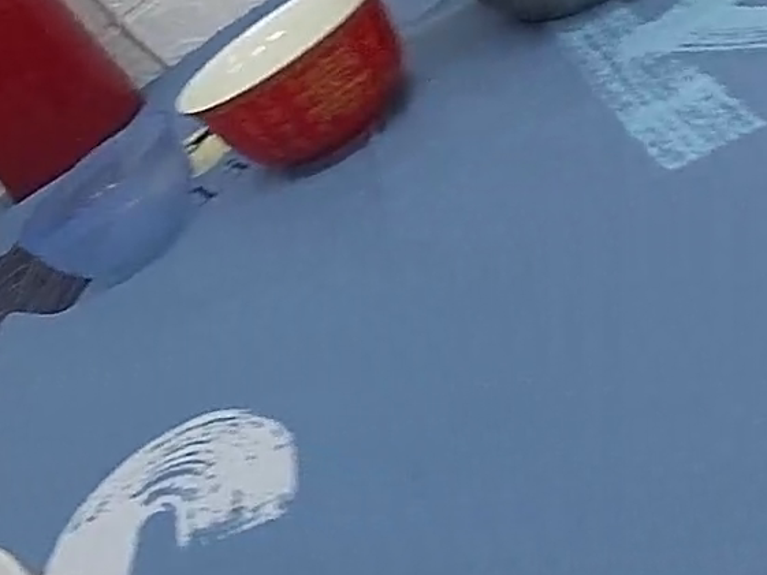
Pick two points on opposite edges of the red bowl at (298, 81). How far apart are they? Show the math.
Real size ≈ 9.0 cm
Edge pixels: (222, 141), (392, 22)
Apparent size = √((392 − 222)² + (141 − 22)²) = 208 px
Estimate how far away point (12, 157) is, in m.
0.766
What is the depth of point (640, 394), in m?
0.227
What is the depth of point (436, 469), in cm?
25.4
